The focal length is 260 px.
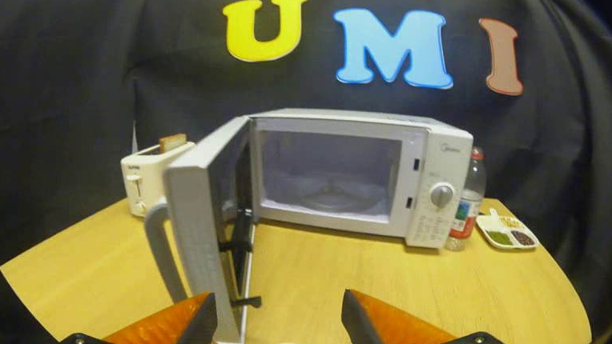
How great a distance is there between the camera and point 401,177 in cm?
40.7

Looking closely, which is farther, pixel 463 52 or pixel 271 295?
pixel 463 52

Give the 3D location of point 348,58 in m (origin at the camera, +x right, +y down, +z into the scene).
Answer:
(0.135, -0.394, 0.721)

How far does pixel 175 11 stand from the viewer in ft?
2.62

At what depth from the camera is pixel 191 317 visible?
0.10 metres

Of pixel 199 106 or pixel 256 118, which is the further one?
pixel 199 106

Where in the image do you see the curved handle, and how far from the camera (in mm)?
(159, 247), 177 mm

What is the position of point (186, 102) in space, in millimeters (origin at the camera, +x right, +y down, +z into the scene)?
(-444, -311, 892)

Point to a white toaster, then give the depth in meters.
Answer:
(149, 175), 0.496 meters

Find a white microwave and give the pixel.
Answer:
(358, 170)

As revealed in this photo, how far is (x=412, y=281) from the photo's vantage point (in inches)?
13.75

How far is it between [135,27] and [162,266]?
1226 mm

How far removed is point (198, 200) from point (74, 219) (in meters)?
0.96

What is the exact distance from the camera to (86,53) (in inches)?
24.41

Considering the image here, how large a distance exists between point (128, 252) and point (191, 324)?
1.464 ft

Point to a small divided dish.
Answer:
(507,232)

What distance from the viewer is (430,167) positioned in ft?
1.25

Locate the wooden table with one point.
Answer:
(481,295)

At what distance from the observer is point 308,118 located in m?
0.42

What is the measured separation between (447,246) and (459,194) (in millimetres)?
132

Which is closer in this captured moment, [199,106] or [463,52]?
[463,52]

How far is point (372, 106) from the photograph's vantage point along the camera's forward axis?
0.74 meters

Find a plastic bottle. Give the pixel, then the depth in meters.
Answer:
[468,203], 0.407 meters
